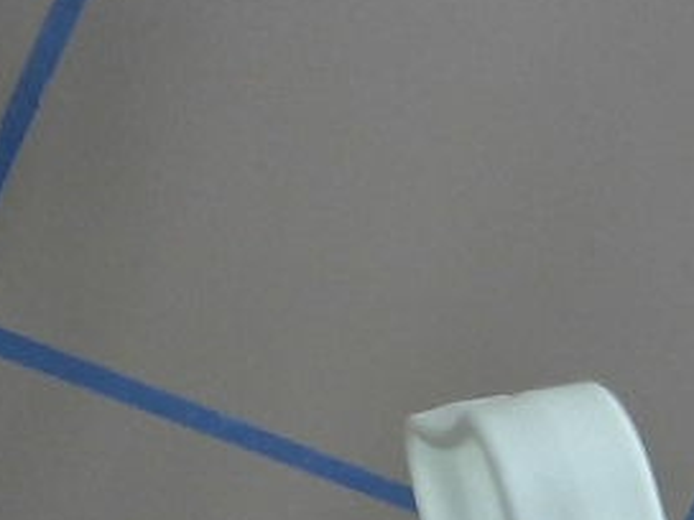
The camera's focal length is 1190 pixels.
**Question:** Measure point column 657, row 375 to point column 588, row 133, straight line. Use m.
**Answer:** 0.130

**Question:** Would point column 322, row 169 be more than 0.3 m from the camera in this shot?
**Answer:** yes

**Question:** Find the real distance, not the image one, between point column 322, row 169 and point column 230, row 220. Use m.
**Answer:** 0.042

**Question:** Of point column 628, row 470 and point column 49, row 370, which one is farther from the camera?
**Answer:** point column 49, row 370

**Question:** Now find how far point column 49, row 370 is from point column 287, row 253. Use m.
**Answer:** 0.101

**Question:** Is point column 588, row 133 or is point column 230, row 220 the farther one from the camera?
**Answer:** point column 588, row 133

